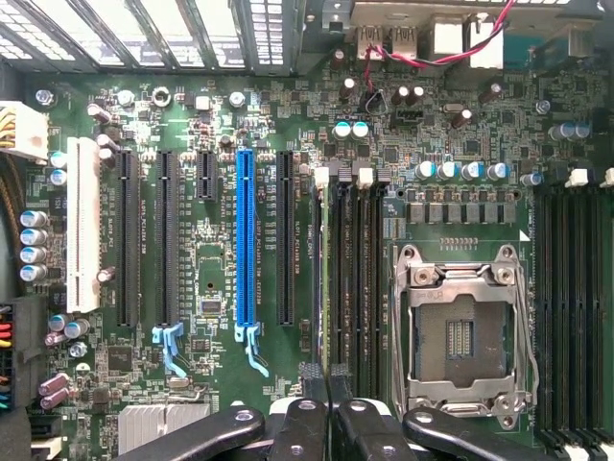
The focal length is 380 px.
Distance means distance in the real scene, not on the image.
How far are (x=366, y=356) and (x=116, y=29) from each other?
0.196 meters

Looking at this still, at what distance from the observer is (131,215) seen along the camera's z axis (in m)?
0.192

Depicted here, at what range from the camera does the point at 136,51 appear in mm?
180

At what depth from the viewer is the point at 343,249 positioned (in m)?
0.203

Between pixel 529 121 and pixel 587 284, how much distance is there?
0.098m

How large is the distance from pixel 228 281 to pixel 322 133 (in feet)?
0.311

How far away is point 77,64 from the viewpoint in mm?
190

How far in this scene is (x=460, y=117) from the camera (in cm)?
20.1

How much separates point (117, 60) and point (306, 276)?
0.479 ft

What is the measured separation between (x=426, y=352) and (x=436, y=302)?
2.9cm

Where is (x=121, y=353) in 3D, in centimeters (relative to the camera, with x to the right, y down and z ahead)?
(-9.8, 6.3, 19.8)

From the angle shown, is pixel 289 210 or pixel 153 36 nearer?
pixel 153 36

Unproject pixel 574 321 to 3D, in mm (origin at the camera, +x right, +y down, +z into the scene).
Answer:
(151, 48, 210)

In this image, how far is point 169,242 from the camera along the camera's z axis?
194mm

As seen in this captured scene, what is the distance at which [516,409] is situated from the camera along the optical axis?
0.205m

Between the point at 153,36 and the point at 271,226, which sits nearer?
the point at 153,36

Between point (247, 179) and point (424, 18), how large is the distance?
11.7 centimetres

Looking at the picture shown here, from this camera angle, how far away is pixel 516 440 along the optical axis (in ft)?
0.690

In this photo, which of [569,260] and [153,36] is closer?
[153,36]

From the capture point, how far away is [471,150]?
210 millimetres

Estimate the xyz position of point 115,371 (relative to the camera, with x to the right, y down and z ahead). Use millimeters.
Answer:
(-101, 72, 198)
